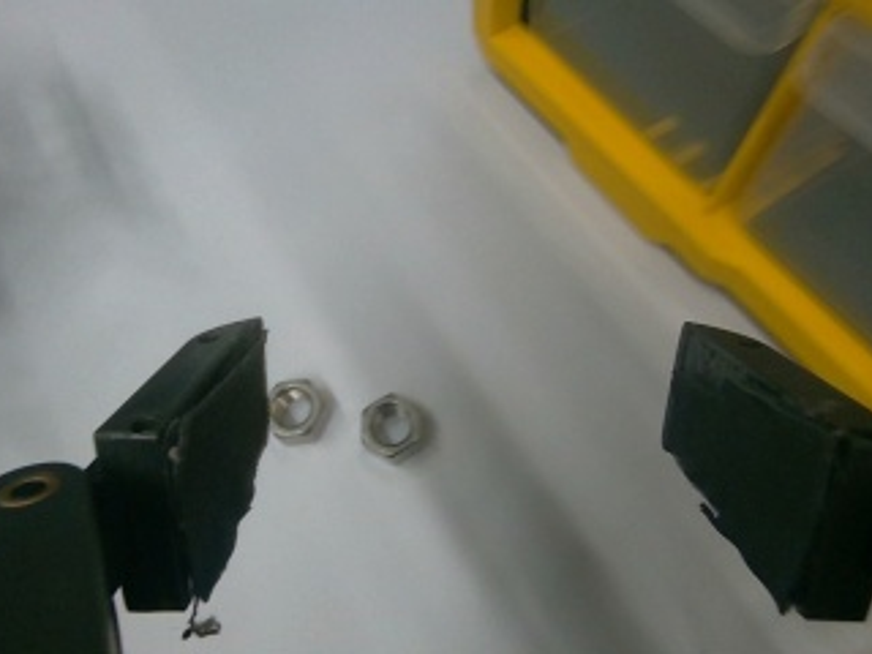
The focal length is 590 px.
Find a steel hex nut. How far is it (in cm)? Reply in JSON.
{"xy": [391, 418], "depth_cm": 21.4}
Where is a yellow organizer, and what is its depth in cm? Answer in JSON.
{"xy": [857, 143], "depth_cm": 15.2}
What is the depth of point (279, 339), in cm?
23.4
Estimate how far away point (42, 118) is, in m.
0.30
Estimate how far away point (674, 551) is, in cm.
18.8
